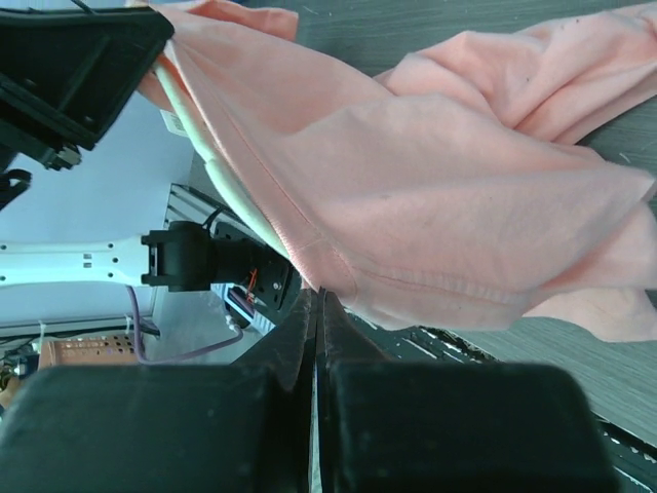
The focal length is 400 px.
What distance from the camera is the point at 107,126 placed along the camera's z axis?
9.13 inches

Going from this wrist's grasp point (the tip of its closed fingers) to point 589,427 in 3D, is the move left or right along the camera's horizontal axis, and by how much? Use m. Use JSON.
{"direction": "right", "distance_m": 0.023}

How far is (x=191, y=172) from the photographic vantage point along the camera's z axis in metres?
0.756

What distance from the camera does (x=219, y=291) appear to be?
659mm

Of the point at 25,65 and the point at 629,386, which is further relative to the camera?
the point at 629,386

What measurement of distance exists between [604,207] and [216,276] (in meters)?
0.441

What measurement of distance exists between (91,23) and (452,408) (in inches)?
10.16

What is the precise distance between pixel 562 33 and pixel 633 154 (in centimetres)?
9.6

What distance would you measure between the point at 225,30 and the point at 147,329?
0.697 metres

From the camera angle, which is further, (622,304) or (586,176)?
(622,304)

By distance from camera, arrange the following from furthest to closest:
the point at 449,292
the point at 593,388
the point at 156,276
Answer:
the point at 156,276 > the point at 593,388 > the point at 449,292

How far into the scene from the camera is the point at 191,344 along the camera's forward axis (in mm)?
722

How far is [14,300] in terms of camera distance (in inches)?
26.67

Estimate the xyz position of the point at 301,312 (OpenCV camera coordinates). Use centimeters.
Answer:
(-0.6, 1.8, 11.7)

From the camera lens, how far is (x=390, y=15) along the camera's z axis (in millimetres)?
429

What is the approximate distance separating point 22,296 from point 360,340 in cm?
78.8

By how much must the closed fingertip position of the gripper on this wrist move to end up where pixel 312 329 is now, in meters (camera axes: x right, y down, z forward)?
(-0.001, 0.002, -0.045)

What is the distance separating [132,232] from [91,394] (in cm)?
83.9

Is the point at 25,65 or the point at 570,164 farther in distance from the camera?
the point at 570,164

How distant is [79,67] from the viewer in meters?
0.214

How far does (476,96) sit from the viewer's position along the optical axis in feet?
0.977

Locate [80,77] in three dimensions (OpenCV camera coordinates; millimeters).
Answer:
(-130, -93, 214)

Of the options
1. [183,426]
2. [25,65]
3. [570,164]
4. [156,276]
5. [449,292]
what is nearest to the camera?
[183,426]

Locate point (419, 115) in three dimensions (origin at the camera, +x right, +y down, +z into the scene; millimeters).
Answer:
(62, -86, 257)

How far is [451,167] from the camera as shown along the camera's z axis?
0.785 ft

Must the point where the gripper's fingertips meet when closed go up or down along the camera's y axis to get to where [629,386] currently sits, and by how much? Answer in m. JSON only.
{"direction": "down", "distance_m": 0.074}

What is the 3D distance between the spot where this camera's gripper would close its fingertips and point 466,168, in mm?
142
